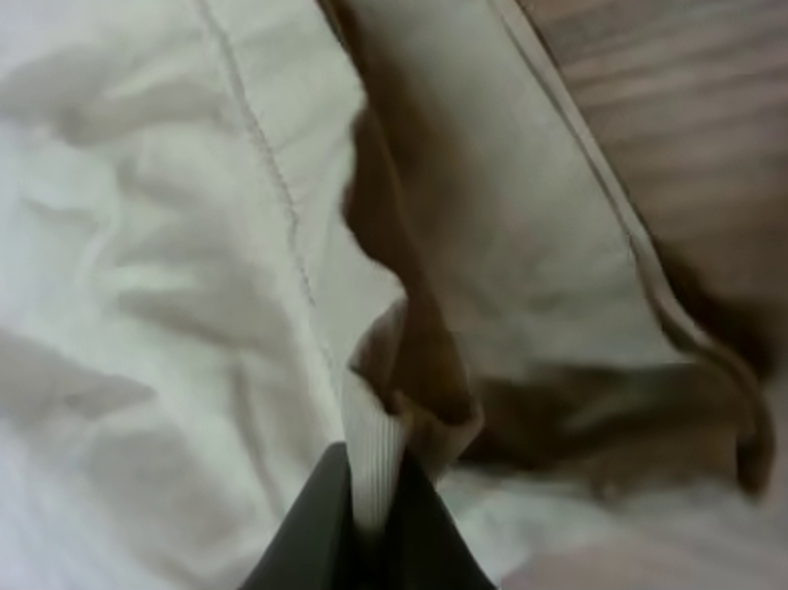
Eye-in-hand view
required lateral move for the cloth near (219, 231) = left
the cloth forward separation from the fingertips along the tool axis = 13 cm
